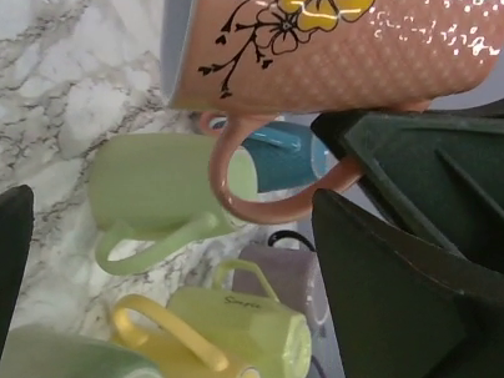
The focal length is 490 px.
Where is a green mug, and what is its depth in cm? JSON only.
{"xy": [252, 327], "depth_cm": 39.1}
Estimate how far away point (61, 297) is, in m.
0.329
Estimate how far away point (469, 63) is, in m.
0.152
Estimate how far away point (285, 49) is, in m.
0.134
